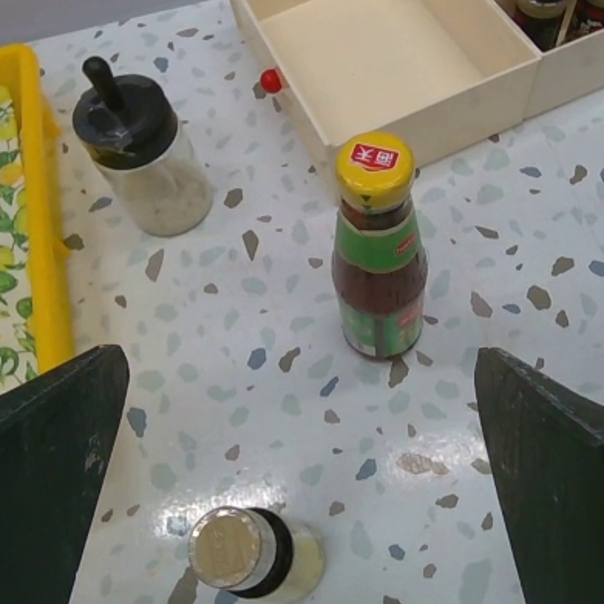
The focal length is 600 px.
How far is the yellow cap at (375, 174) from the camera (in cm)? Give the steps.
Actual size ≈ 3.3 cm
Opposite edges: (375, 132), (375, 210)
Apparent size = 210 - 132 = 78 px
Depth = focal length × actual size / apparent size = 600 × 3.3 / 78 = 25.4 cm
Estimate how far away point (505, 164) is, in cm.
46.8
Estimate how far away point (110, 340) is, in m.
0.430
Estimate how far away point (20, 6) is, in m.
0.591
